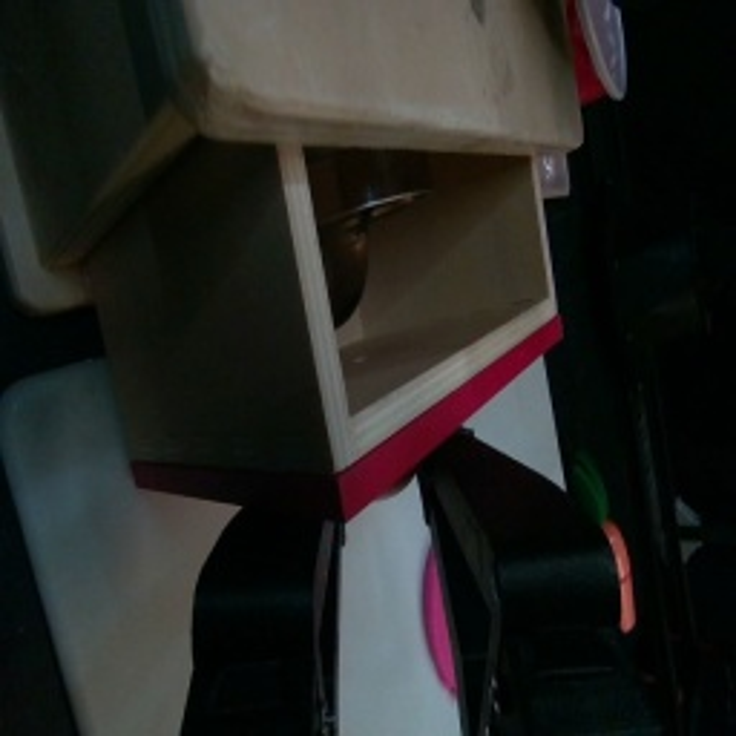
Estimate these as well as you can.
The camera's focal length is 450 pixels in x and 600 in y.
Q1. What is the depth value of the spot at (58, 429)? Tell me briefly.
A1. The camera is 12cm from the spot at (58, 429).

Q2. I'm trying to tell which is farther from the camera, the spot at (41, 495) or the spot at (260, 90). Tell me briefly.
A2. I'd go with the spot at (41, 495).

Q3. Determine the distance from the spot at (260, 90) to the spot at (30, 493). Tell me briefly.
A3. ~11cm

Q4. Along the viewing direction, how far away is the spot at (70, 645)? Tell me briefly.
A4. The depth is 12cm.

Q5. If I drew a straight line from the spot at (41, 495) to the spot at (70, 645), how long would it be? Tell me briefly.
A5. It comes to 3cm.

